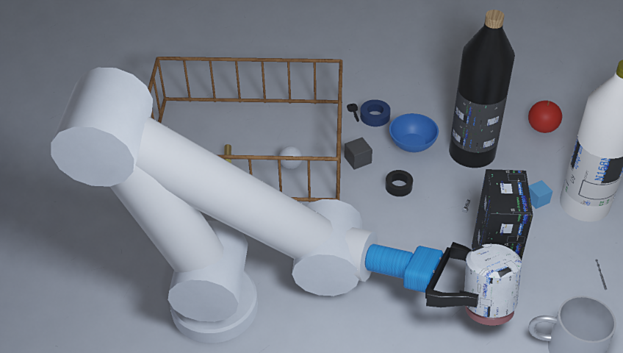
Question: Distance, the surface at (492,223) to the cube at (358,153)? Tell me briefly.
Answer: My estimate is 1.2 feet.

Question: For this image, determine the depth of the bottle at (482,94). Tell me briefly.
Answer: That's 4.8 feet.

Question: For the log: distance between the bottle at (482,94) and the mug at (580,323)? Tell me briefly.
Answer: The distance is about 1.4 feet.

